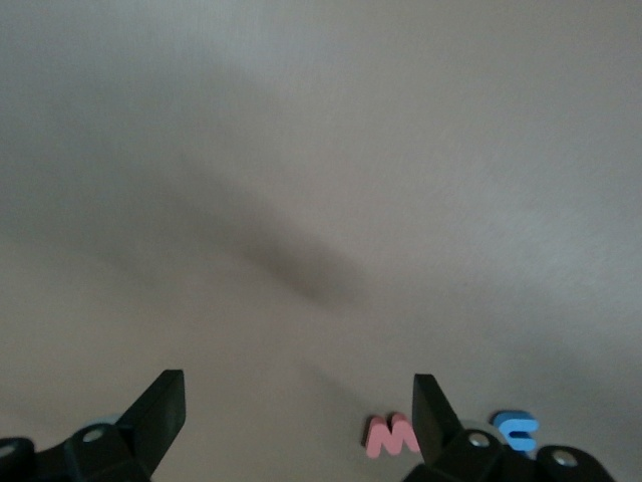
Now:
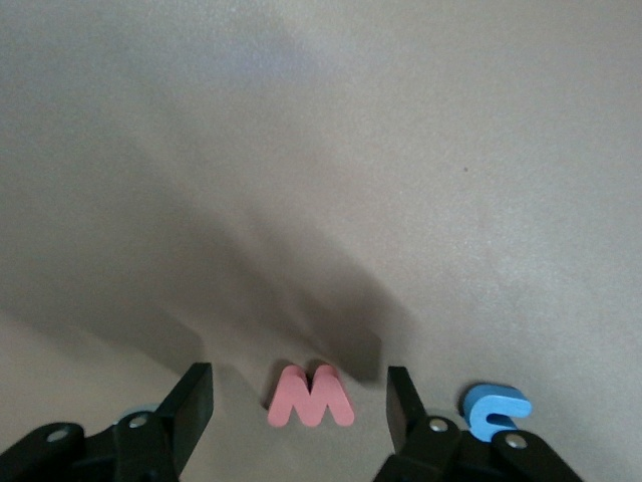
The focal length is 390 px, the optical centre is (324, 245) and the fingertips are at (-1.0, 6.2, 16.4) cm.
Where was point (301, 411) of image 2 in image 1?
[388, 445]
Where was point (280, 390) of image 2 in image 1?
[372, 433]
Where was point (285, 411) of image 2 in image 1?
[377, 446]
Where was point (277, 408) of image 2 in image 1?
[371, 445]
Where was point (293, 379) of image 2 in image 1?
[380, 425]
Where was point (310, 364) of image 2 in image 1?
[388, 415]
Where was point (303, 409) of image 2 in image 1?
[388, 444]
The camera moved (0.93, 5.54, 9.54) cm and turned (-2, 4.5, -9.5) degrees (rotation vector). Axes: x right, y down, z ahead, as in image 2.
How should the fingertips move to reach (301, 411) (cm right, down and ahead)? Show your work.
Match in image 1: (388, 445)
Lens distortion: small
With the camera's turn undone = (388, 445) rotated by (2, -4.5, 9.5) degrees = (324, 432)
Shift in x = 324 − 301 = 23 px
Pixels from centre = 324 − 324 = 0 px
Depth = (focal length × move right − pixels from centre × move ahead) / shift = (390 × 0.93 − 0 × 9.54) / 23 = (362.7 − 0) / 23 = 362.7 / 23 = 15.8 cm
Right of the camera = (x − centre x) × depth / focal length = (301 − 324) × 15.8 / 390 = -0.9 cm
Down from the camera = (y − centre y) × depth / focal length = (411 − 245) × 15.8 / 390 = 6.7 cm
From the fingertips = (right, down, depth) − fingertips = (-0.9, 6.7, 15.8) − (-1.0, 6.2, 16.4) = (0.1, 0.5, -0.6) cm
Would the fingertips close on that exact spot? yes
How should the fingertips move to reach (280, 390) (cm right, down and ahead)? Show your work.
Match in image 1: (372, 433)
Lens distortion: small
With the camera's turn undone = (372, 433) rotated by (2, -4.5, 9.5) degrees = (311, 419)
Shift in x = 311 − 280 = 31 px
Pixels from centre = 311 − 324 = -13 px
Depth = (focal length × move right − pixels from centre × move ahead) / shift = (390 × 0.93 − (-13) × 9.54) / 31 = (362.7 − (-124.02)) / 31 = 486.72 / 31 = 15.7 cm
Right of the camera = (x − centre x) × depth / focal length = (280 − 324) × 15.7 / 390 = -1.8 cm
Down from the camera = (y − centre y) × depth / focal length = (390 − 245) × 15.7 / 390 = 5.8 cm
From the fingertips = (right, down, depth) − fingertips = (-1.8, 5.8, 15.7) − (-1.0, 6.2, 16.4) = (-0.8, -0.4, -0.7) cm
Would the fingertips close on that exact spot? yes
